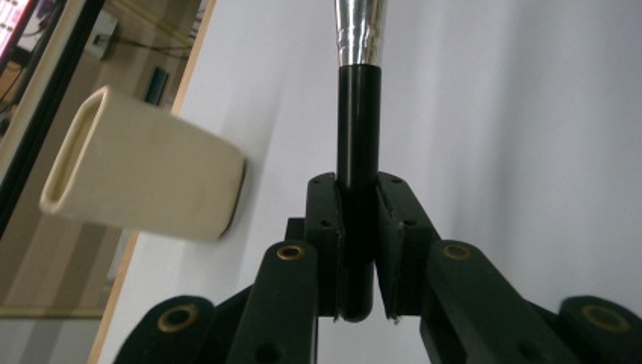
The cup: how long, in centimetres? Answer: About 13.0 cm.
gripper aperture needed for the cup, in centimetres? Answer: About 7.6 cm.
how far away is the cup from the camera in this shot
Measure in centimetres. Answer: About 20.1 cm.
